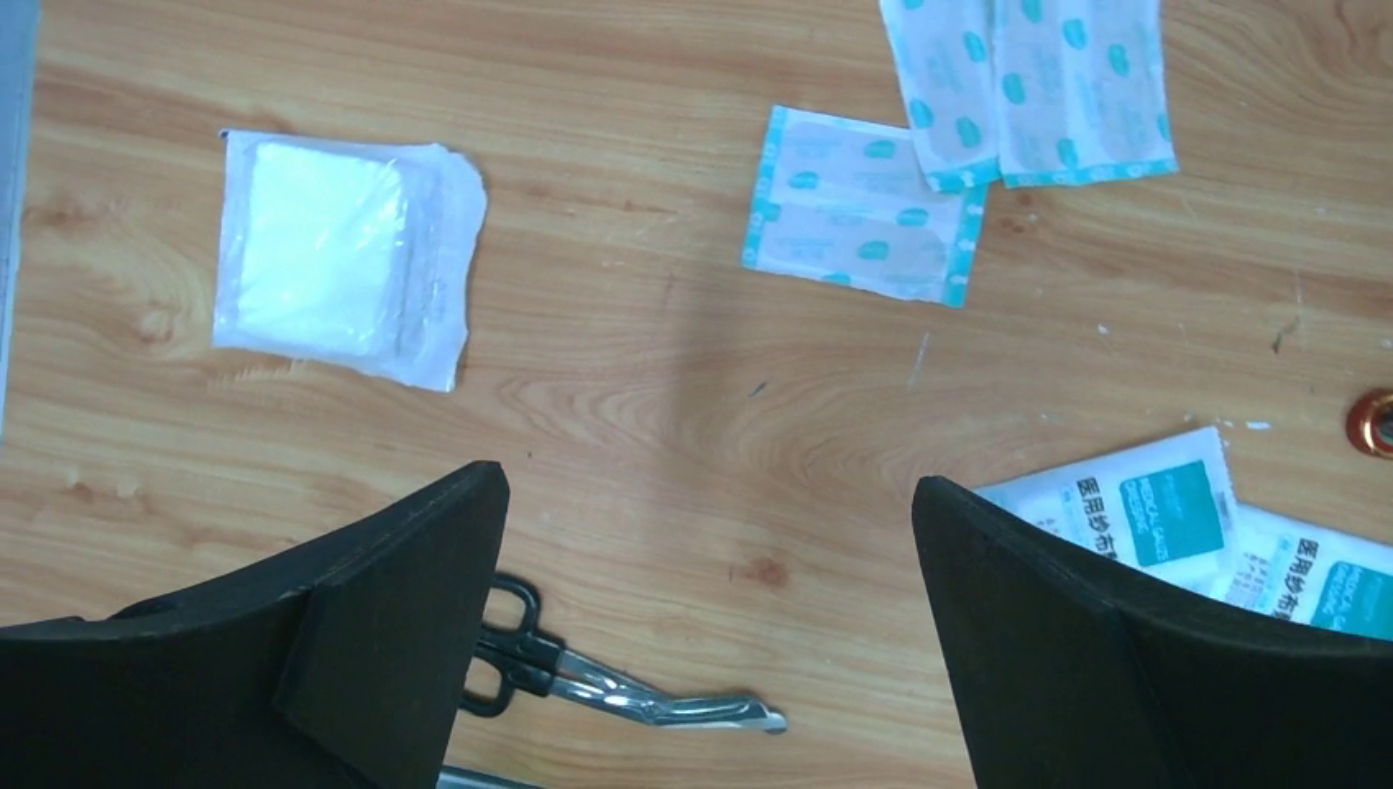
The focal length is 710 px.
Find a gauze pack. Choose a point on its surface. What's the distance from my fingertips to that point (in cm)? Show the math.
Where the fingertips would meet: pixel (705, 490), depth ≈ 14.9 cm
Gauze pack: pixel (853, 226), depth ≈ 27.5 cm
Ahead = object depth - fingertip depth = 27.5 - 14.9 = 12.6 cm
Right of the fingertips ≈ 5.7 cm
Down from the fingertips ≈ -8.7 cm
Total distance = √(ahead² + right² + down²) = √(12.6² + 5.7² + (-8.7)²) = 16.3 cm
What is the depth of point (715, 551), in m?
0.291
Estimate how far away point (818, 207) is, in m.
0.276
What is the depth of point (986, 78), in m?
0.265
